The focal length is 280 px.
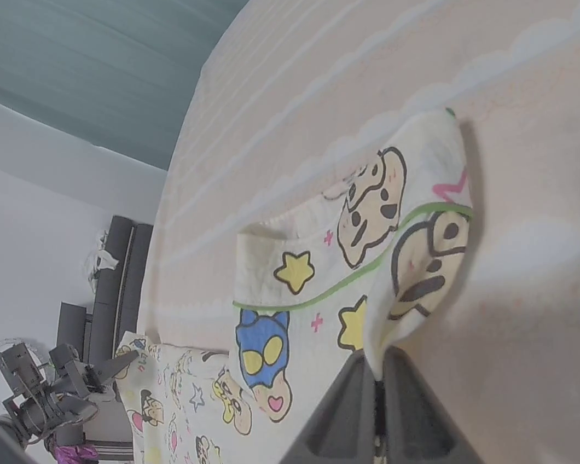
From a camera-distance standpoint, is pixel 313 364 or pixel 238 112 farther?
pixel 238 112

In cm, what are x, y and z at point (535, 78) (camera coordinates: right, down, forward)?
(8.4, -5.5, 6.6)

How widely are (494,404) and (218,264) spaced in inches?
9.30

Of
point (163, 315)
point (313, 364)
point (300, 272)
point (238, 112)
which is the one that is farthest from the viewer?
point (163, 315)

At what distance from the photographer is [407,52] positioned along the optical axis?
126mm

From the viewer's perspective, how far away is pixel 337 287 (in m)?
0.113

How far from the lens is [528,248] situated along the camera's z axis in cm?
6.4

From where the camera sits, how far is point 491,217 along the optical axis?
0.075 metres

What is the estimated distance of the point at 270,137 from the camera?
241 millimetres

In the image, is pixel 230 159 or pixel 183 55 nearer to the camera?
pixel 230 159

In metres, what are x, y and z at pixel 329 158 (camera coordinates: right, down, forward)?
(0.022, -0.042, 0.159)

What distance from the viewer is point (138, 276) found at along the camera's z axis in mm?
1934

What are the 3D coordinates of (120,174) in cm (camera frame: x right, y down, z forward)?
(-129.0, -39.4, 204.2)

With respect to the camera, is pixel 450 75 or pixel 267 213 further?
pixel 267 213

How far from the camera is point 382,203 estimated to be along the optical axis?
97 mm

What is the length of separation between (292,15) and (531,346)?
426 millimetres

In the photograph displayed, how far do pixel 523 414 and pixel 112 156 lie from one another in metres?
2.508

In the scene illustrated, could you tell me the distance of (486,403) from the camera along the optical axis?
0.064 meters

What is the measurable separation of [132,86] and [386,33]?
189.0 cm

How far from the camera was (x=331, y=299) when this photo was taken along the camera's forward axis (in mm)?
115

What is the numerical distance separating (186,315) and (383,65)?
30.6 centimetres

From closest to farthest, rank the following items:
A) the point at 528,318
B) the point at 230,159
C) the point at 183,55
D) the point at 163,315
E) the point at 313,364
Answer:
the point at 528,318, the point at 313,364, the point at 230,159, the point at 163,315, the point at 183,55

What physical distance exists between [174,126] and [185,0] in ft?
3.022
